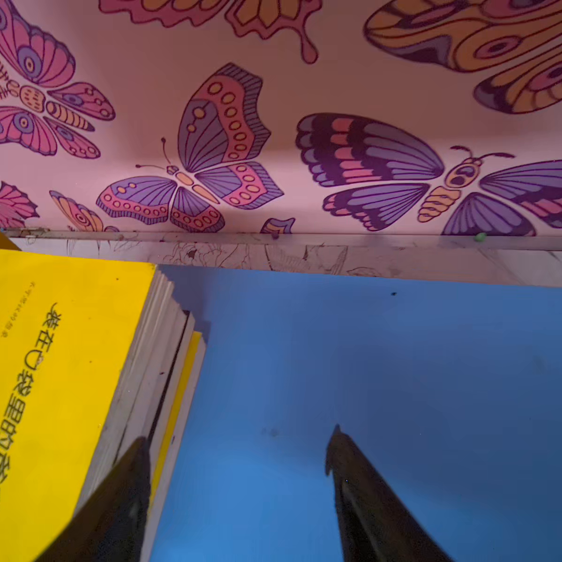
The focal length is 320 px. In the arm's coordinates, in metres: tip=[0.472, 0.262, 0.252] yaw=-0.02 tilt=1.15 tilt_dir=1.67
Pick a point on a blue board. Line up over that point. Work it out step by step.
Blue board: at (430, 388)
Spot straight below the gripper: (284, 494)
Offset right in the image ≈ 0.086 m
Offset up in the image ≈ 0.046 m
Image right, in the arm's axes = (cos(yaw), sin(yaw)) = (cos(-0.02), sin(-0.02)) = (1.000, -0.020)
Image up, in the arm's axes = (-sin(yaw), cos(yaw)) = (0.020, 1.000)
Move = offset right × image right + offset up × image up = 0.086 × (1.000, -0.020) + 0.046 × (0.020, 1.000) = (0.087, 0.044) m
Goal = tip + move = (0.472, 0.262) + (0.087, 0.044) = (0.559, 0.306) m
Distance to move = √(0.087² + 0.044²) = 0.097 m
Already lined up (within 0.02 m)? 0.097 ≥ 0.02, so no
